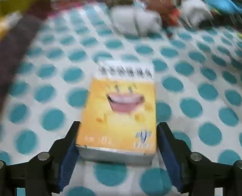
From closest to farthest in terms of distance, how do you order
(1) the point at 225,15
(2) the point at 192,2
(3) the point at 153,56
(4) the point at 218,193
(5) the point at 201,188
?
(5) the point at 201,188, (4) the point at 218,193, (1) the point at 225,15, (3) the point at 153,56, (2) the point at 192,2

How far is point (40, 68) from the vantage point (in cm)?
18.2

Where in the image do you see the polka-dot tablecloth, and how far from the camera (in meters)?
(215, 99), 0.158 meters

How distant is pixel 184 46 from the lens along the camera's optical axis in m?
0.218

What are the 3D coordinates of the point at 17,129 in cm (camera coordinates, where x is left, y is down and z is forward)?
(9.8, 3.3, 13.1)

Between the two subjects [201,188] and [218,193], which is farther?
[218,193]

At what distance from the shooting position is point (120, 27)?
21.9 cm

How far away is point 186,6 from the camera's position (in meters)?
0.235

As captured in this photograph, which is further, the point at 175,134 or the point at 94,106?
the point at 175,134

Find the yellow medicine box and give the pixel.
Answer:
(118, 110)

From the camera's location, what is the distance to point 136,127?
4.12 inches

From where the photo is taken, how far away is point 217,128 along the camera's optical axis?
0.450 feet

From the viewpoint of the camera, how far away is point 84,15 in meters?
0.274

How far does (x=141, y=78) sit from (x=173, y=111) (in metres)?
0.048

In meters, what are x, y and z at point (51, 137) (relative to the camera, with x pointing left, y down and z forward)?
(0.060, 0.036, 0.130)

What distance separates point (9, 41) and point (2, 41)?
0.014 m

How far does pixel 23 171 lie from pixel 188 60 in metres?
0.210

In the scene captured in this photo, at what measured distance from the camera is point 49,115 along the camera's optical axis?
0.472ft

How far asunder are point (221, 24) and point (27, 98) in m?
0.224
